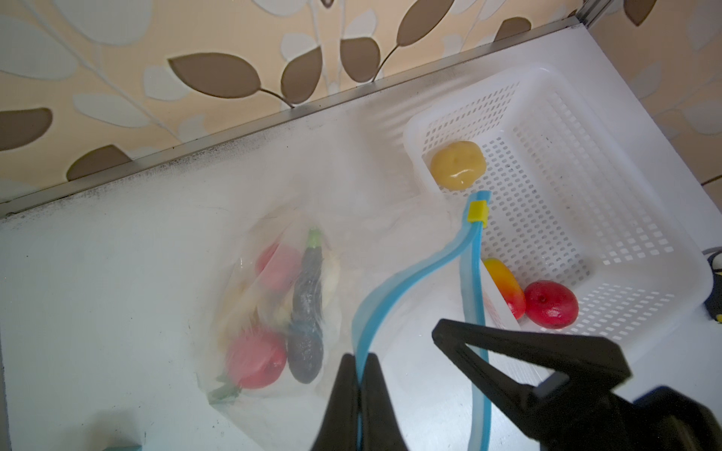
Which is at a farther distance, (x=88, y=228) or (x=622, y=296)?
(x=88, y=228)

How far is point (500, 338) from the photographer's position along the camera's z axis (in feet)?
0.410

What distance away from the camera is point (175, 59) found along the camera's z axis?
0.314 metres

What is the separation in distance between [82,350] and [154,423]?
13.6 centimetres

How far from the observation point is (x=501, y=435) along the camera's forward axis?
1.108 ft

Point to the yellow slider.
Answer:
(478, 212)

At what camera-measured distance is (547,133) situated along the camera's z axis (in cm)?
39.6

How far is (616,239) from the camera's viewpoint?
1.206ft

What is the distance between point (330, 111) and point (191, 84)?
0.677 ft

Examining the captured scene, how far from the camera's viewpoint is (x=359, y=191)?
1.352 ft

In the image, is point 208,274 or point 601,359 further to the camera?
point 208,274

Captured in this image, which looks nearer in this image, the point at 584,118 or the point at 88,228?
the point at 584,118

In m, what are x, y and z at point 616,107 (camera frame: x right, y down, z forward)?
(0.498, -0.215, 0.489)

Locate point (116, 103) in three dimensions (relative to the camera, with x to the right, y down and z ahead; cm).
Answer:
(-32.2, -15.0, 32.9)

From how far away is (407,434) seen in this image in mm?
334

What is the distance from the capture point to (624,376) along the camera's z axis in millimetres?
106

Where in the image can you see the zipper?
(406, 283)

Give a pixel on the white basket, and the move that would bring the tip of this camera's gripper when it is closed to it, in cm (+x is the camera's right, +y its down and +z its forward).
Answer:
(543,74), offset (26.7, -25.5, 27.1)

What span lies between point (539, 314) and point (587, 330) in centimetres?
5.6

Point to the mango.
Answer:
(504, 289)

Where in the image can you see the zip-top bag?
(270, 273)

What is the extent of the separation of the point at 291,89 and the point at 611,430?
1.628 ft

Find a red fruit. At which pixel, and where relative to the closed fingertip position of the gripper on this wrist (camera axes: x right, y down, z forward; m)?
(551, 304), offset (0.251, 0.047, 0.235)
